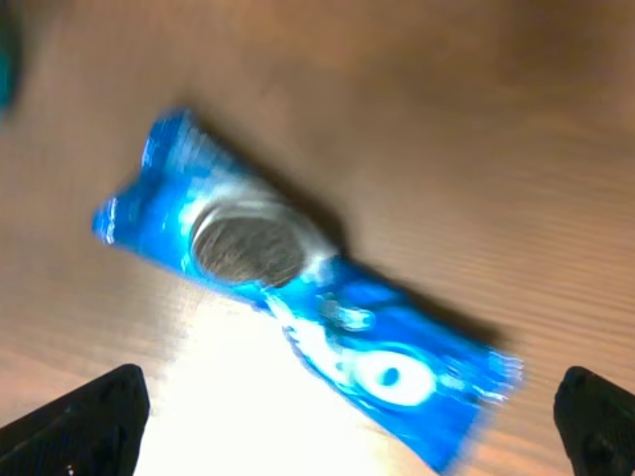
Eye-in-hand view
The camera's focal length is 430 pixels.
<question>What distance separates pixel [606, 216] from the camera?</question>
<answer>201 mm</answer>
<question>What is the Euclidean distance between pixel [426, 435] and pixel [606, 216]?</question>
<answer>138 mm</answer>
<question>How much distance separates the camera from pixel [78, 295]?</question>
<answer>223 mm</answer>
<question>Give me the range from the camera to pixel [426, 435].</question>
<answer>196 mm</answer>
